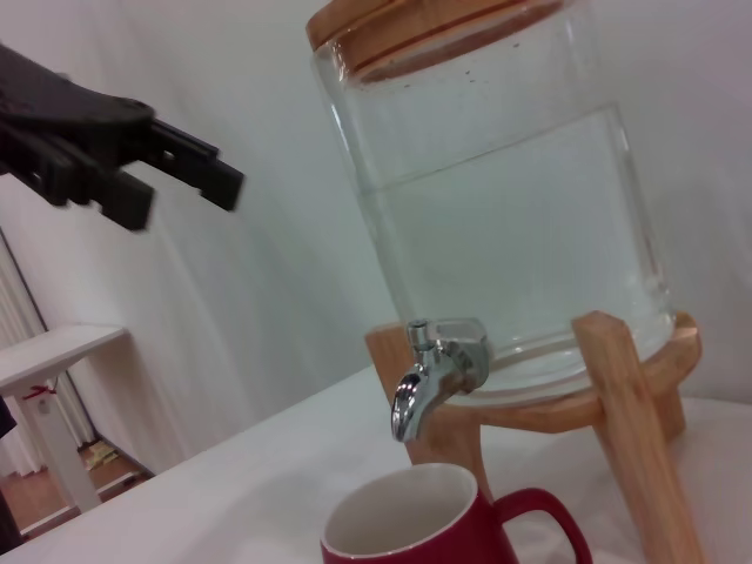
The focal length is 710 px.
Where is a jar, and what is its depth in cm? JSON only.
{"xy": [474, 111], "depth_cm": 35.2}
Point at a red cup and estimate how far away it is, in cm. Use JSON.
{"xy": [424, 514], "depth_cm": 39.6}
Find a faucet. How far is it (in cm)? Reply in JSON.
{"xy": [452, 353], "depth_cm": 37.9}
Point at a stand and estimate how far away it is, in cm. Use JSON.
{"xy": [632, 410], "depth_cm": 34.2}
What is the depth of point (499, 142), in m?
0.354
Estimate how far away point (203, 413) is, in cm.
161.2
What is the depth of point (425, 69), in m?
0.351
